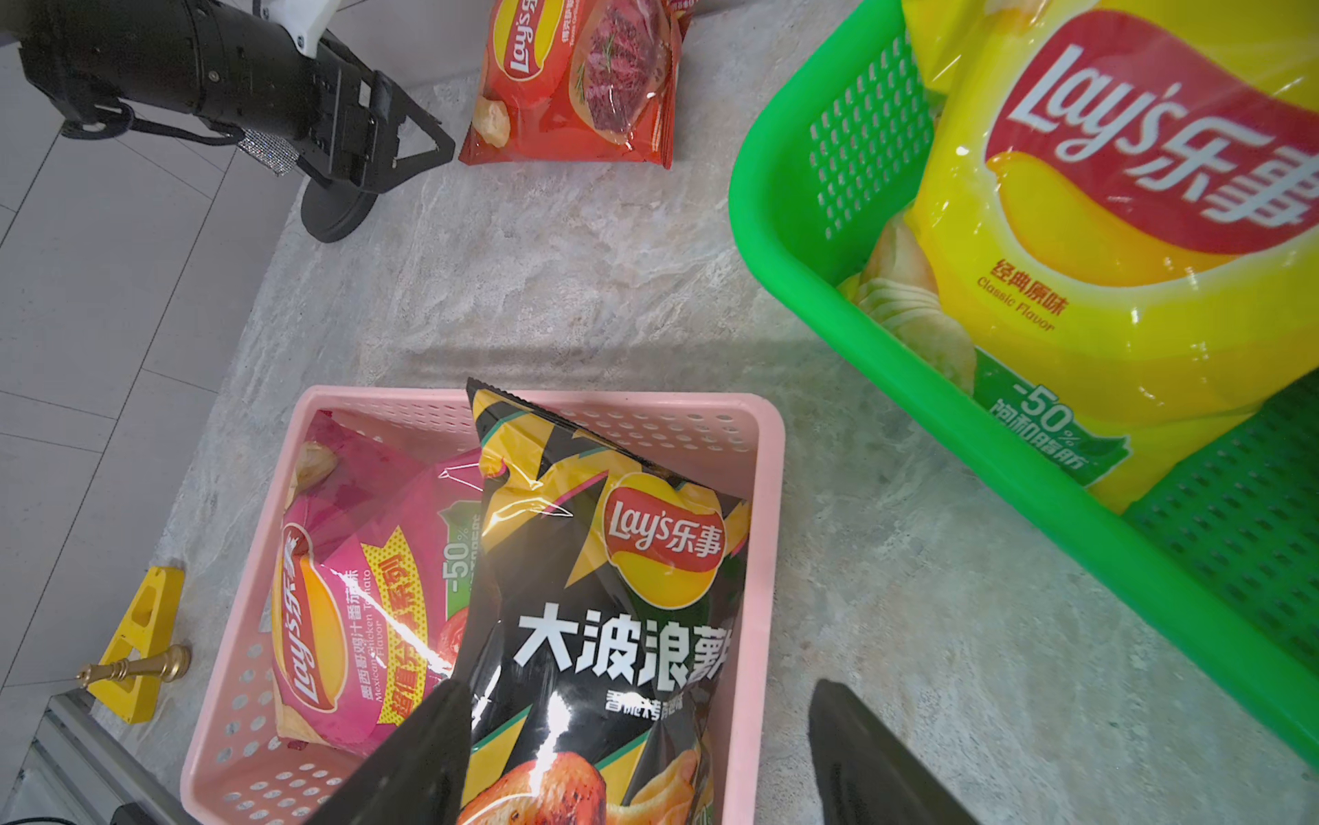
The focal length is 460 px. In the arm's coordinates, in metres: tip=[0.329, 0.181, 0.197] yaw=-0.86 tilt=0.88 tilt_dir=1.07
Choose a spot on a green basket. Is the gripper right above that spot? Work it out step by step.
Green basket: pixel (927, 399)
Going straight down, the gripper lands at: (743, 656)
Error right in the image ≈ 0.075 m
Error up in the image ≈ 0.082 m
Image right, in the arm's axes = (cos(yaw), sin(yaw)) = (cos(-0.86), sin(-0.86)) = (0.652, -0.758)
Image up, in the arm's axes = (-sin(yaw), cos(yaw)) = (0.758, 0.652)
Move = error right * image right + error up * image up = 0.075 * (0.652, -0.758) + 0.082 * (0.758, 0.652) = (0.111, -0.003) m
Target = tip + move = (0.329, 0.181) + (0.111, -0.003) = (0.440, 0.178) m
Distance to move = sqrt(0.111^2 + (-0.003)^2) = 0.111 m
Lined up (within 0.02 m)? 0.111 >= 0.02, so no
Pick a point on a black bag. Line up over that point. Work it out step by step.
Black bag: pixel (613, 643)
Going straight down, the gripper lands at: (743, 656)
Error right in the image ≈ -0.043 m
Error up in the image ≈ 0.004 m
Image right, in the arm's axes = (cos(yaw), sin(yaw)) = (cos(-0.86), sin(-0.86)) = (0.652, -0.758)
Image up, in the arm's axes = (-sin(yaw), cos(yaw)) = (0.758, 0.652)
Move = error right * image right + error up * image up = -0.043 * (0.652, -0.758) + 0.004 * (0.758, 0.652) = (-0.025, 0.035) m
Target = tip + move = (0.329, 0.181) + (-0.025, 0.035) = (0.304, 0.216) m
Distance to move = sqrt((-0.025)^2 + 0.035^2) = 0.043 m
Lined up to begin with (within 0.02 m)? 0.043 >= 0.02, so no
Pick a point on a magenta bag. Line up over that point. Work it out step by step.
Magenta bag: pixel (343, 607)
Going straight down, the gripper lands at: (743, 656)
Error right in the image ≈ -0.190 m
Error up in the image ≈ 0.016 m
Image right, in the arm's axes = (cos(yaw), sin(yaw)) = (cos(-0.86), sin(-0.86)) = (0.652, -0.758)
Image up, in the arm's axes = (-sin(yaw), cos(yaw)) = (0.758, 0.652)
Move = error right * image right + error up * image up = -0.190 * (0.652, -0.758) + 0.016 * (0.758, 0.652) = (-0.112, 0.154) m
Target = tip + move = (0.329, 0.181) + (-0.112, 0.154) = (0.217, 0.335) m
Distance to move = sqrt((-0.112)^2 + 0.154^2) = 0.190 m
Lined up to begin with (within 0.02 m)? 0.190 >= 0.02, so no
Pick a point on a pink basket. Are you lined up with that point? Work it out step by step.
Pink basket: pixel (714, 408)
Going straight down, the gripper lands at: (743, 656)
Error right in the image ≈ -0.007 m
Error up in the image ≈ 0.098 m
Image right, in the arm's axes = (cos(yaw), sin(yaw)) = (cos(-0.86), sin(-0.86)) = (0.652, -0.758)
Image up, in the arm's axes = (-sin(yaw), cos(yaw)) = (0.758, 0.652)
Move = error right * image right + error up * image up = -0.007 * (0.652, -0.758) + 0.098 * (0.758, 0.652) = (0.070, 0.069) m
Target = tip + move = (0.329, 0.181) + (0.070, 0.069) = (0.399, 0.250) m
Distance to move = sqrt(0.070^2 + 0.069^2) = 0.098 m
Lined up (within 0.02 m)? 0.098 >= 0.02, so no
